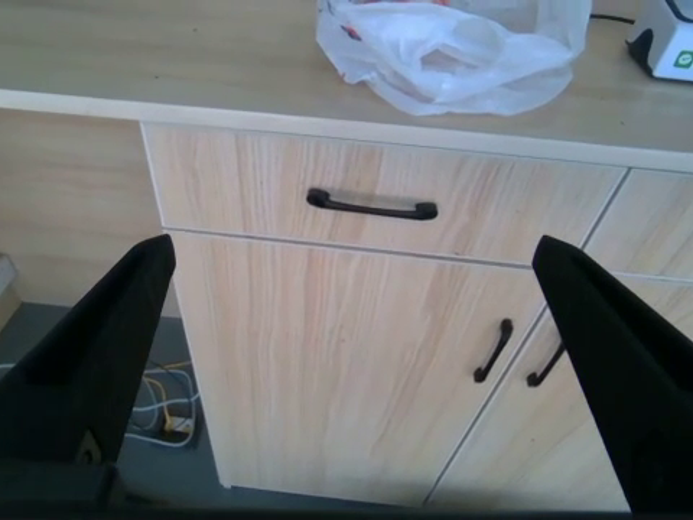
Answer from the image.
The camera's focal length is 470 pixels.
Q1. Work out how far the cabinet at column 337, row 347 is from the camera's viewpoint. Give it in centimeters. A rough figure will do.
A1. It's roughly 63 centimeters from the lens.

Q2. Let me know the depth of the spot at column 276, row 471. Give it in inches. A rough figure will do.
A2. It's about 37 inches away.

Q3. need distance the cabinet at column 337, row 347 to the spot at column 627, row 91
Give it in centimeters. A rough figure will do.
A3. Roughly 44 centimeters in a straight line.

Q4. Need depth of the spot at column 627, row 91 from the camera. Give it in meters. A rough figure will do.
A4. Around 0.51 meters.

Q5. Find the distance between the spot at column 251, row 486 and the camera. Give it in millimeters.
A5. 990 millimeters or so.

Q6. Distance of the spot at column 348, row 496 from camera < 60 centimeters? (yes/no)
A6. no

